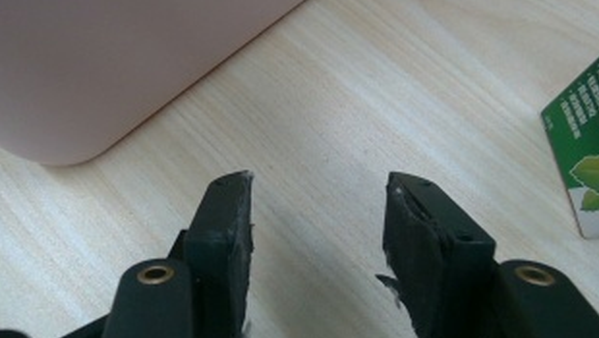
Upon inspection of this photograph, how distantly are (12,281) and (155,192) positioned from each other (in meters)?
0.048

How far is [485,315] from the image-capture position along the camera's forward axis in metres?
0.073

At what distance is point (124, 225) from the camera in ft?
0.416

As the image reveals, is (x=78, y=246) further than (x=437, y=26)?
No

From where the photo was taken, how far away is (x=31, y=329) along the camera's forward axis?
0.373 feet

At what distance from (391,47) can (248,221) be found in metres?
0.098

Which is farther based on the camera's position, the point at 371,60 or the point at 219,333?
the point at 371,60

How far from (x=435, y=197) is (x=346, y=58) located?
0.273 feet

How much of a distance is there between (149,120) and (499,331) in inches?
4.68

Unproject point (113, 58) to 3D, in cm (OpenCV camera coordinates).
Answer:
(-5.0, -2.9, 11.0)

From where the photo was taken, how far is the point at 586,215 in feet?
0.426

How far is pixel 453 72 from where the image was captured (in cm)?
15.4

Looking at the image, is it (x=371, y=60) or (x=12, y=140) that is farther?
(x=371, y=60)

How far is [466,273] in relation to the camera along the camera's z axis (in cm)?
7.2

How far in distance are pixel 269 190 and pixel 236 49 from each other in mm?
55

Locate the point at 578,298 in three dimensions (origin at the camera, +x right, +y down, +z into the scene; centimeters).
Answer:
(4.2, 1.9, 6.4)

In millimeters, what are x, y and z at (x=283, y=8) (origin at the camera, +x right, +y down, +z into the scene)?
(-6, -59, 156)

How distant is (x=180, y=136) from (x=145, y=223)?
3.1cm

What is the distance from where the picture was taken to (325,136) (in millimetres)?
142

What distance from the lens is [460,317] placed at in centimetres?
7.5

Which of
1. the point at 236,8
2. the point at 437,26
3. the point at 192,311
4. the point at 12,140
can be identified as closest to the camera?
the point at 192,311

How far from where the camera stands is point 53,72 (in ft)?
0.323

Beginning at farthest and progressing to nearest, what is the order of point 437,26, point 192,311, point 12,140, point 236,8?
point 437,26
point 236,8
point 12,140
point 192,311
